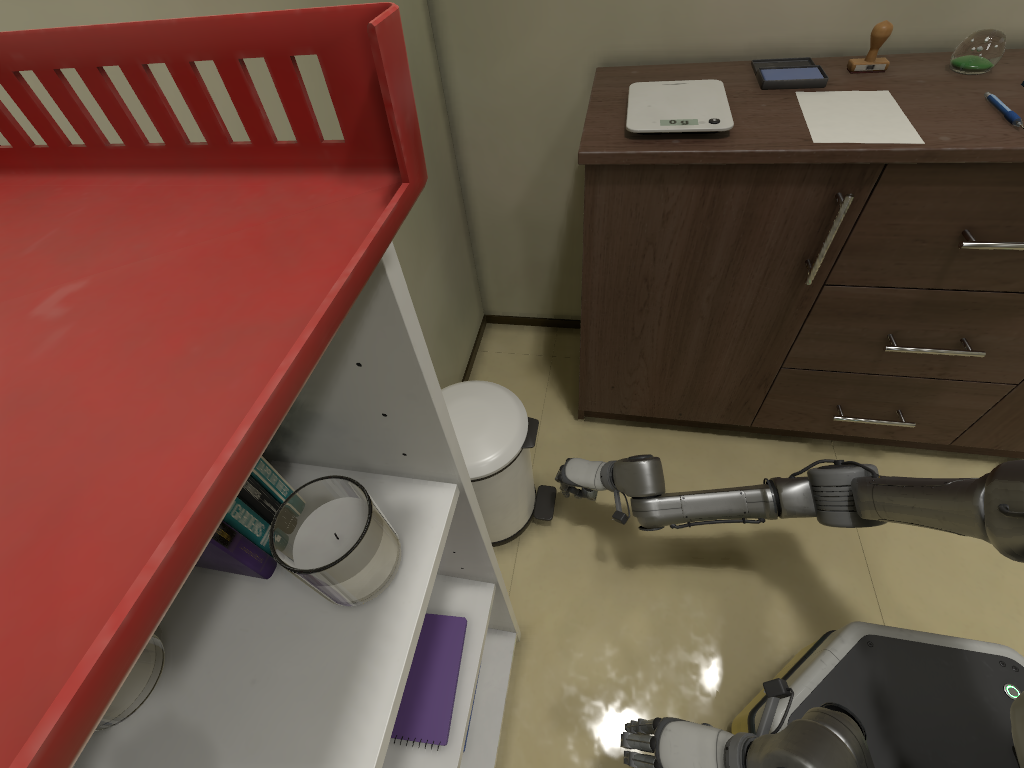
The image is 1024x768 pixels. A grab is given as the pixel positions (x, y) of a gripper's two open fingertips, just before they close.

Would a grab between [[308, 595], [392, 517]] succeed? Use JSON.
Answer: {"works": true}

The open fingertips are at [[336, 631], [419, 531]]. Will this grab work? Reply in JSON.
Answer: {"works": false, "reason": "slips"}

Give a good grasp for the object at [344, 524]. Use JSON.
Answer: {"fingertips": [[306, 593], [388, 512]]}

